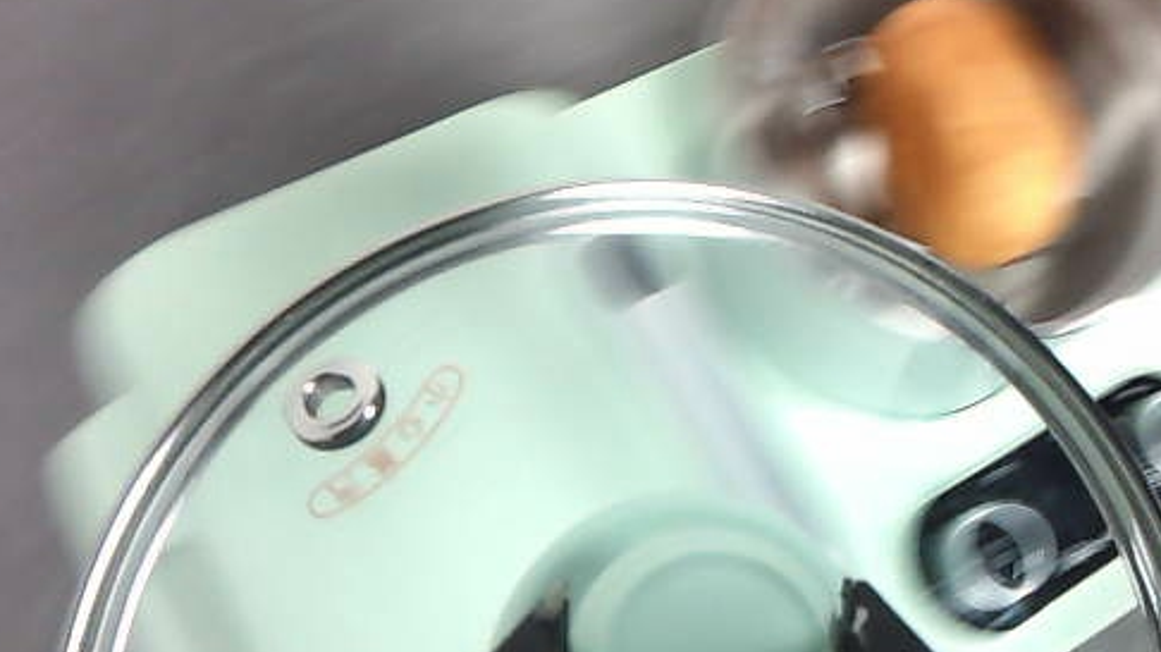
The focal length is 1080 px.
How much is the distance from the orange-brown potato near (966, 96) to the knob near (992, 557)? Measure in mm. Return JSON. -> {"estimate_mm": 148}
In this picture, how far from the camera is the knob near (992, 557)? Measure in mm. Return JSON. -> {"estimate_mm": 356}
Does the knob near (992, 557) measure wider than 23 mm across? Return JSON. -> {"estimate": true}
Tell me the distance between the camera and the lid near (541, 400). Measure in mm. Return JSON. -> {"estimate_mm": 335}
